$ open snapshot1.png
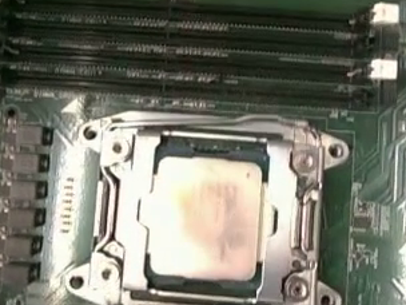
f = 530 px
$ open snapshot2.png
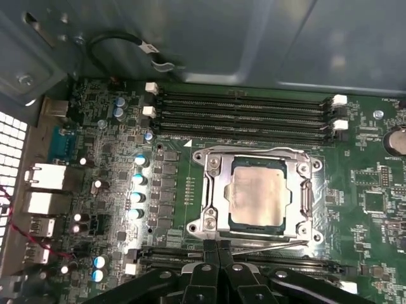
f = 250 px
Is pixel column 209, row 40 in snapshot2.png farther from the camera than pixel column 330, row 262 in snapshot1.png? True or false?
false
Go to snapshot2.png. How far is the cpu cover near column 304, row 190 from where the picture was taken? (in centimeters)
19.0
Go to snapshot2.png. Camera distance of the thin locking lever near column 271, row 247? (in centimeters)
18.6
